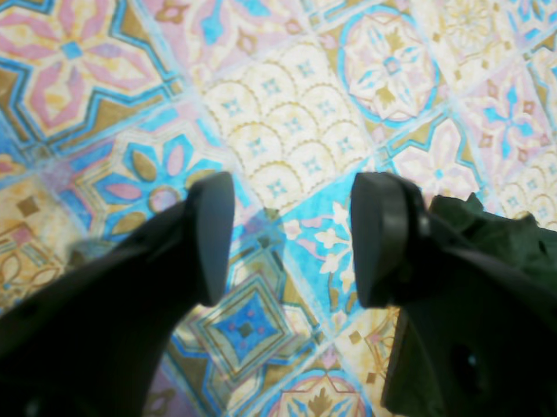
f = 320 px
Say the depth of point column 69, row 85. 17.3 centimeters
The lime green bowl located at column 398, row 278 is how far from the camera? Not in this picture
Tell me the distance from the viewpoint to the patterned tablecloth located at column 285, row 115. 20.4 centimeters
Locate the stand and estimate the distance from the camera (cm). Stand not visible
